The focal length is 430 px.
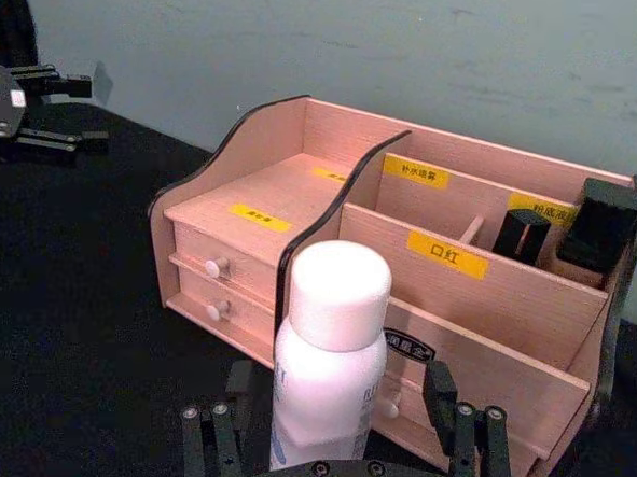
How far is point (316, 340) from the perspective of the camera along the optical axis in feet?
0.478

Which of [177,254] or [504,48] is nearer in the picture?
[177,254]

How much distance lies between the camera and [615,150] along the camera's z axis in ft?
1.112

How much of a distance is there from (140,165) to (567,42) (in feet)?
1.631

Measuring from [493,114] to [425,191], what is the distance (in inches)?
5.28

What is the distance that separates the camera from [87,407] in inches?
9.94

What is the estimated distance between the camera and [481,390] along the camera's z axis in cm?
21.1

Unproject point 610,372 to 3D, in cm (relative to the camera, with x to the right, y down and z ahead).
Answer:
(12.6, 5.8, 18.1)

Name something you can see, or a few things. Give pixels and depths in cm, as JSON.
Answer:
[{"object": "bottle", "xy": [332, 358], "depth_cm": 14.7}]

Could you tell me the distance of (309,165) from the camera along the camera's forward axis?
15.61 inches

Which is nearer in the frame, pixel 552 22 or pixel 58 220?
pixel 552 22

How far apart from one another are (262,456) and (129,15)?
2.145 ft

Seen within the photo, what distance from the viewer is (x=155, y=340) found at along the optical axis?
30.3cm

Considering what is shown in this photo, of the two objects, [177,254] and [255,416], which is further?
[177,254]

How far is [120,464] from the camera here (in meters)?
0.226

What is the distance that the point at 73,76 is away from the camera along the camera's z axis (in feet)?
1.188

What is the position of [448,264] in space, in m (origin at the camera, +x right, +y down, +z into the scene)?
(0.079, 0.016, 0.256)

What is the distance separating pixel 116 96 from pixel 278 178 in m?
0.524
